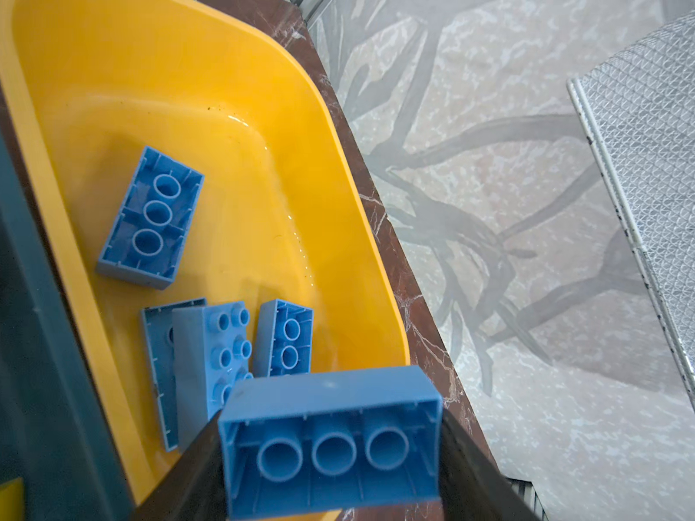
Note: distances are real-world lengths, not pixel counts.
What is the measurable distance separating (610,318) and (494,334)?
122 mm

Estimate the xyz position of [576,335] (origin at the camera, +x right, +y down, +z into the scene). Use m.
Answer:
(0.272, 0.084, 0.363)

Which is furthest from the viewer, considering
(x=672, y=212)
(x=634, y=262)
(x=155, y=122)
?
(x=634, y=262)

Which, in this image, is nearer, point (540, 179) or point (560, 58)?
point (560, 58)

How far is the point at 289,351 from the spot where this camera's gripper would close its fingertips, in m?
0.096

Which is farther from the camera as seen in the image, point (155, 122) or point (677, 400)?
point (677, 400)

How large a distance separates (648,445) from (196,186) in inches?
21.21

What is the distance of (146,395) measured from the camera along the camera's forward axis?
0.138 m

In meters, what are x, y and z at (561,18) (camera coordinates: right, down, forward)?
(0.200, -0.212, 0.282)

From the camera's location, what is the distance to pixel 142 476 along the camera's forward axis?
85mm

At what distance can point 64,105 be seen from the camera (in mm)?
139

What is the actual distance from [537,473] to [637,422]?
0.532 feet

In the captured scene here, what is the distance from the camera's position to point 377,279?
20.6 centimetres

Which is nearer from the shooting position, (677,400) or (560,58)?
(560,58)

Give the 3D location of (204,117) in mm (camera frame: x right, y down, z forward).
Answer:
(-102, -95, 202)

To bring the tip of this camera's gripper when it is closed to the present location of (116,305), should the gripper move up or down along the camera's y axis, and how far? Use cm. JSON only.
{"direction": "up", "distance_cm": 3.0}

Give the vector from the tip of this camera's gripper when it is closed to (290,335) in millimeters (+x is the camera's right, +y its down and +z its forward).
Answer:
(-32, -4, 96)

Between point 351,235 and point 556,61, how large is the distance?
27.2 cm

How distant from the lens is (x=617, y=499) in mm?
401

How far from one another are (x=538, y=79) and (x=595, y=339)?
0.278 metres

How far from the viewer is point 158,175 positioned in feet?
0.491

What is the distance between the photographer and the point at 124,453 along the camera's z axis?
0.083 m

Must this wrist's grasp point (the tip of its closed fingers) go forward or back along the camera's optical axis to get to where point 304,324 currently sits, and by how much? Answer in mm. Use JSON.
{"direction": "forward", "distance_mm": 104}

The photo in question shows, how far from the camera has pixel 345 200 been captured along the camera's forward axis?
0.688 feet

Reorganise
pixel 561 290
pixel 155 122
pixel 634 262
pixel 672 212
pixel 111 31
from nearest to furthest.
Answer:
pixel 111 31 → pixel 155 122 → pixel 672 212 → pixel 634 262 → pixel 561 290

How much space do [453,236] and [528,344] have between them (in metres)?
0.164

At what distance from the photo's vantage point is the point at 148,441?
13.3 cm
